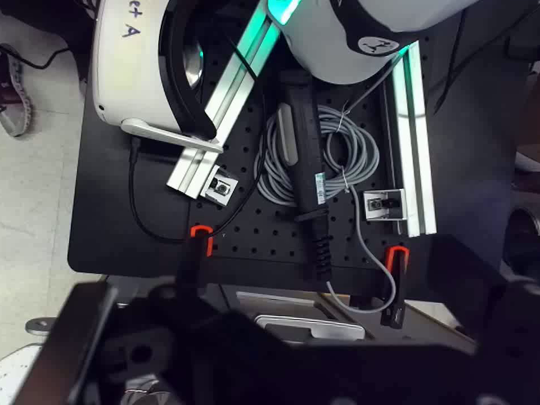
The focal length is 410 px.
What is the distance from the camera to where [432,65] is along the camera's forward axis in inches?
24.65

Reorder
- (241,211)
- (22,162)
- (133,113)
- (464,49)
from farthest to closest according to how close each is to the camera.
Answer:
(22,162) → (464,49) → (241,211) → (133,113)

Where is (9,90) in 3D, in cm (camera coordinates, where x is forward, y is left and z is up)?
(106.6, 69.4, 29.9)

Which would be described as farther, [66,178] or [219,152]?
[66,178]

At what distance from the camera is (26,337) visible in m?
1.163

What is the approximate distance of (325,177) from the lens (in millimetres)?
573

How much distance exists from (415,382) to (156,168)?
0.482m

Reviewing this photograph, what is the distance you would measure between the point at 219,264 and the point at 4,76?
91.0 centimetres

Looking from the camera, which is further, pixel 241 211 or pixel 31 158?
pixel 31 158

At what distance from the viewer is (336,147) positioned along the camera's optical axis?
572 millimetres

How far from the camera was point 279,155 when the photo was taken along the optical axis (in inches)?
21.02

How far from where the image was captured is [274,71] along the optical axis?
52.8 centimetres

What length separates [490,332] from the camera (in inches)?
3.67

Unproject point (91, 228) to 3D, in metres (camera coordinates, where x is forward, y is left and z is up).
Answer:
(0.513, 0.227, -0.033)

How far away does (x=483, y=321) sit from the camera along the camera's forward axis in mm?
131

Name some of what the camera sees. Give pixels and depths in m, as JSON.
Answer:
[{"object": "white headset", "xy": [130, 68], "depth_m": 0.431}]

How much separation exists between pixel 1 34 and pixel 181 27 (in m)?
0.984

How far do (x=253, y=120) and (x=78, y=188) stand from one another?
0.238 m
